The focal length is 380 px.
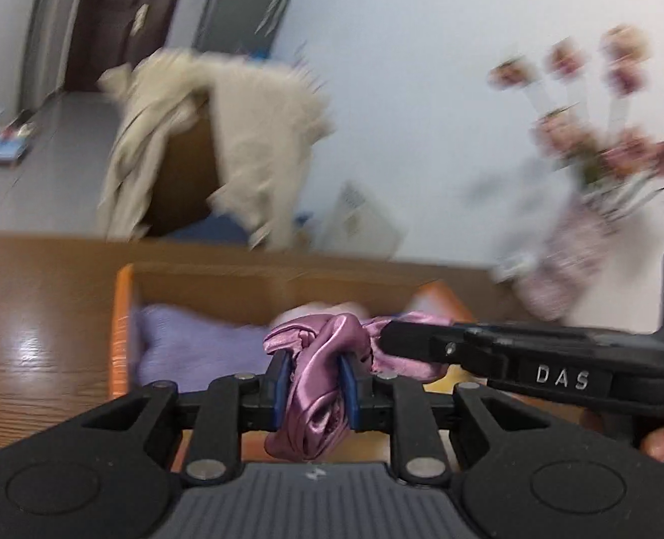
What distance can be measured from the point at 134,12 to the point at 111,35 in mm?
364

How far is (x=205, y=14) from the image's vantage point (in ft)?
7.010

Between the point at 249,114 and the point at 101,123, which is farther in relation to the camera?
the point at 101,123

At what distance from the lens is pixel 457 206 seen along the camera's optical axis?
1.008 meters

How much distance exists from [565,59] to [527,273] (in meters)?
0.436

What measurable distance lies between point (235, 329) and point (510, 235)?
0.752 meters

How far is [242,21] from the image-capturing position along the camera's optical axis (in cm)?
223.2

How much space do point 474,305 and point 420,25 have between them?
107.0 centimetres

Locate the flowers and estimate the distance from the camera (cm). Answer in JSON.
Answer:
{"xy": [620, 133], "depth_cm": 43.2}

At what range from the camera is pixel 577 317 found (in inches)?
26.82

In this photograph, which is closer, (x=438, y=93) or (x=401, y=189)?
(x=438, y=93)

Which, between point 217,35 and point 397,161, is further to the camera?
point 217,35

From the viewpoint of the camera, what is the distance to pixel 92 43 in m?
2.986

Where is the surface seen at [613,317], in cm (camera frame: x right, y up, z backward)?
(57.6, -9.8, -60.5)

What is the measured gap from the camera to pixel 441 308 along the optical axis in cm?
41.0

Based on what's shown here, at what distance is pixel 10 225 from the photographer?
4.358ft

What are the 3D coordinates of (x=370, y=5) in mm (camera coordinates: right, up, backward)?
(185, 1183, -1372)

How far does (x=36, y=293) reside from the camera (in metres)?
0.287
